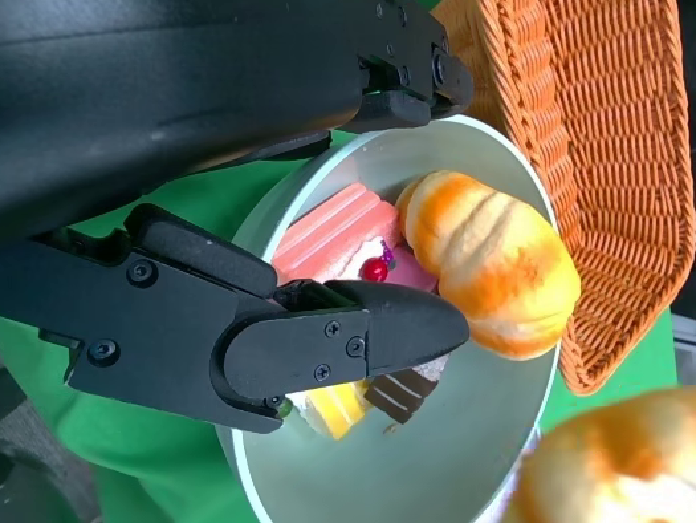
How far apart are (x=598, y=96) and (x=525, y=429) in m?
0.260

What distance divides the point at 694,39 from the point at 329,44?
0.896 m

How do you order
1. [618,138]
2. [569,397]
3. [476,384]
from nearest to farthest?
1. [476,384]
2. [618,138]
3. [569,397]

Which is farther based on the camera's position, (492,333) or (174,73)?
(492,333)

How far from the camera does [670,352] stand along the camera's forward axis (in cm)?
61.0

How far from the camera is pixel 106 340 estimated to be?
96mm

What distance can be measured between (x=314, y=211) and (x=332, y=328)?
0.125 meters

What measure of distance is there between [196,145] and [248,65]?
0.016m

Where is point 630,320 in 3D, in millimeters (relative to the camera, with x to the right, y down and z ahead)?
(209, 44, 374)

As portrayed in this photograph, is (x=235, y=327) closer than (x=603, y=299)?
Yes

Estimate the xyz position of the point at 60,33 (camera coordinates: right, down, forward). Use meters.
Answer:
(-0.034, -0.027, 0.063)

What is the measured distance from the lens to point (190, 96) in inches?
2.94

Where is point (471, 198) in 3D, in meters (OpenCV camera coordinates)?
(0.055, -0.028, 0.229)

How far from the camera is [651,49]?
13.78 inches

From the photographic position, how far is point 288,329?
0.364 feet

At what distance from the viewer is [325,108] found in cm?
9.6

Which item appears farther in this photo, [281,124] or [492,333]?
[492,333]

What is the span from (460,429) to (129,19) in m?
0.276

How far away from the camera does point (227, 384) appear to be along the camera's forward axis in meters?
0.109

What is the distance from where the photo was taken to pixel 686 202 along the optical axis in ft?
1.270

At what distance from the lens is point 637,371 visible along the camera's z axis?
0.561 m

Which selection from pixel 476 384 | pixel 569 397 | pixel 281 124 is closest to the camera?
pixel 281 124

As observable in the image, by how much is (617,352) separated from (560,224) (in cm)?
11.4
